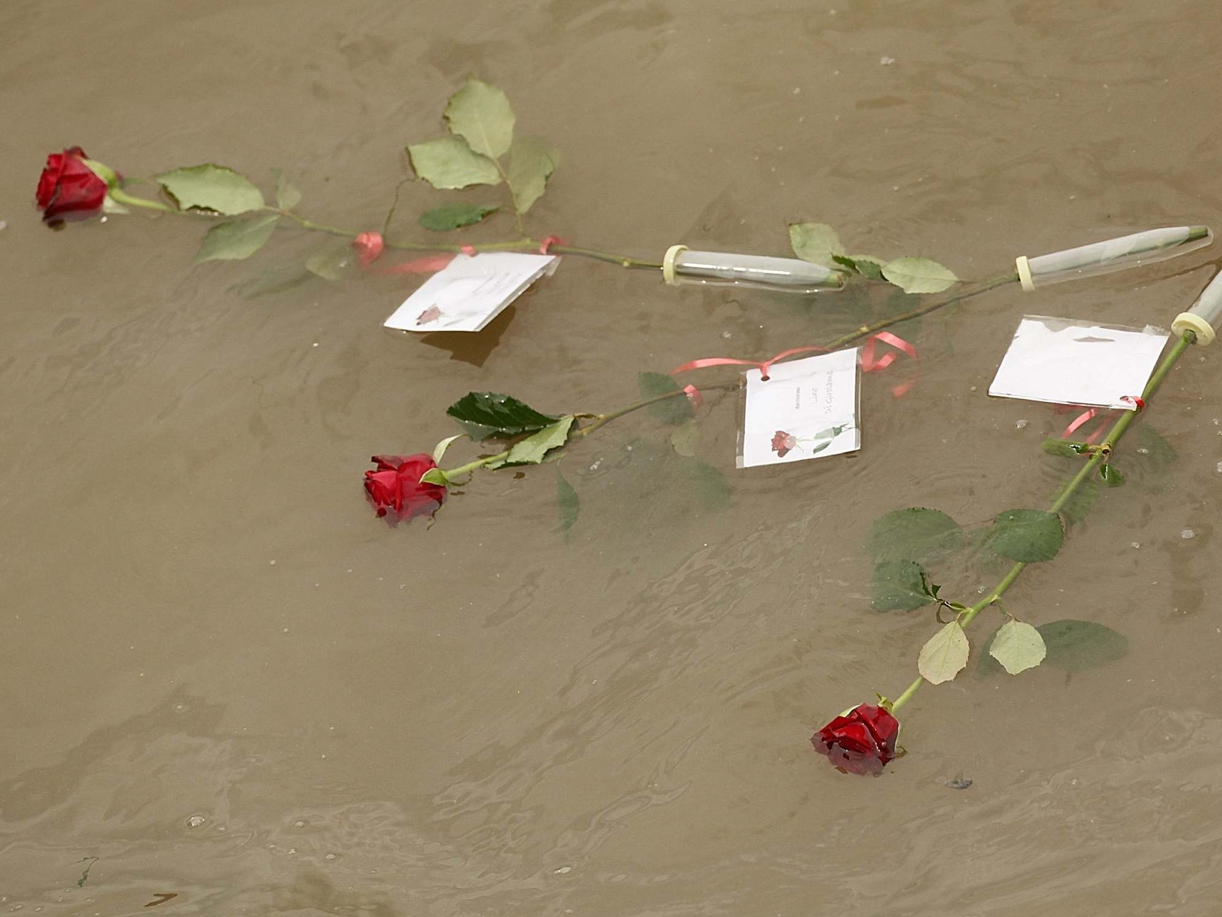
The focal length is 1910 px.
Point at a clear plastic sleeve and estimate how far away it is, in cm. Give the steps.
Position in the image: (1117, 253)
Edges: (1019, 270), (1213, 233)
Span in the image = √((1213 - 1019)² + (270 - 233)²) = 197 px
Physical span ≈ 11.6 cm
Depth = focal length · physical span / span in the image = 1910 · 11.6 / 197 = 112.5 cm
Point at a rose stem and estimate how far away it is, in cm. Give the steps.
Position in the image: (1070, 489)
Edges: (895, 709), (1192, 335)
Span in the image = √((1192 - 895)² + (709 - 335)²) = 478 px
Physical span ≈ 26.6 cm
Depth = focal length · physical span / span in the image = 1910 · 26.6 / 478 = 106.3 cm
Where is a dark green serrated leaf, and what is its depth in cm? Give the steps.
Position in the image: (1069, 647)
Edges: (980, 657), (1128, 640)
Span in the image = √((1128 - 980)² + (657 - 640)²) = 149 px
Physical span ≈ 8.0 cm
Depth = focal length · physical span / span in the image = 1910 · 8.0 / 149 = 102.6 cm
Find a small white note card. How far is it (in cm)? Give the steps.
Position in the image: (1078, 362)
Edges: (998, 368), (1157, 358)
Span in the image = √((1157 - 998)² + (368 - 358)²) = 159 px
Physical span ≈ 9.2 cm
Depth = focal length · physical span / span in the image = 1910 · 9.2 / 159 = 110.5 cm
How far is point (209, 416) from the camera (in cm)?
120.8
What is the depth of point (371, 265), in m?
1.26
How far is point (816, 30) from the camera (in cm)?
131.5
